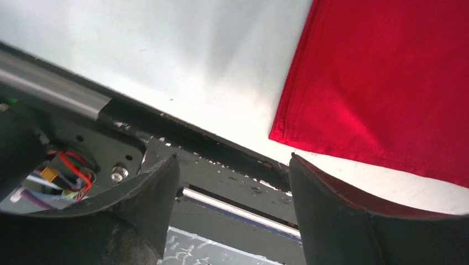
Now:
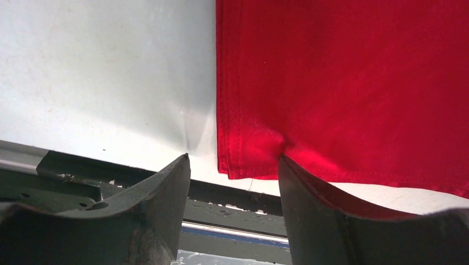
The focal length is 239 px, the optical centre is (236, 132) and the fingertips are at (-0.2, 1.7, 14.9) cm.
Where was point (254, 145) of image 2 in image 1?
[313, 109]
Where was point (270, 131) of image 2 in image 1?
[332, 94]
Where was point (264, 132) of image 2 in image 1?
[325, 95]
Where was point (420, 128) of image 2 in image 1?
[455, 111]
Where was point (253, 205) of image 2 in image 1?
[284, 186]
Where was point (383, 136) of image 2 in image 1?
[422, 115]
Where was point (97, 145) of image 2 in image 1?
[168, 93]
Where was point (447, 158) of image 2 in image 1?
out of view
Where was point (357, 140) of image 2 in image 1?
[399, 117]
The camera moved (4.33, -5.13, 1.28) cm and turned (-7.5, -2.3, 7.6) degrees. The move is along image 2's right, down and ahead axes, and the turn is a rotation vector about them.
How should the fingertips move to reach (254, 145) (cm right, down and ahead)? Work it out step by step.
In image 1: (313, 109)
Lens distortion: small
Without the rotation = (313, 109) rotated by (7.5, 2.3, -7.6) degrees = (320, 65)
Disparity in y = 65 - 145 = -80 px
Pixels from centre = 65 - 132 = -67 px
Depth = (focal length * move down - pixels from centre * move ahead) / disparity = (239 * (-5.13) - (-67) * 1.28) / (-80) = (-1226.07 - (-85.76)) / (-80) = -1140.31 / (-80) = 14.3 cm
Right of the camera = (x - centre x) * depth / focal length = (254 - 236) * 14.3 / 239 = 1.1 cm
Down from the camera = (y - centre y) * depth / focal length = (145 - 132) * 14.3 / 239 = 0.8 cm
From the fingertips = (right, down, depth) - fingertips = (1.1, 0.8, 14.3) - (-0.2, 1.7, 14.9) = (1.3, -0.9, -0.6) cm
Between the fingers? maybe
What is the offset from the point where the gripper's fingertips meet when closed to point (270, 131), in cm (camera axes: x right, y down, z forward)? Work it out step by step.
In image 1: (332, 94)
Lens distortion: small
Without the rotation = (332, 94) rotated by (7.5, 2.3, -7.6) degrees = (338, 46)
Disparity in y = 46 - 131 = -85 px
Pixels from centre = 46 - 132 = -86 px
Depth = (focal length * move down - pixels from centre * move ahead) / disparity = (239 * (-5.13) - (-86) * 1.28) / (-85) = (-1226.07 - (-110.08)) / (-85) = -1115.99 / (-85) = 13.1 cm
Right of the camera = (x - centre x) * depth / focal length = (270 - 236) * 13.1 / 239 = 1.9 cm
Down from the camera = (y - centre y) * depth / focal length = (131 - 132) * 13.1 / 239 = -0.1 cm
From the fingertips = (right, down, depth) - fingertips = (1.9, -0.1, 13.1) - (-0.2, 1.7, 14.9) = (2.1, -1.8, -1.8) cm
Between the fingers? no
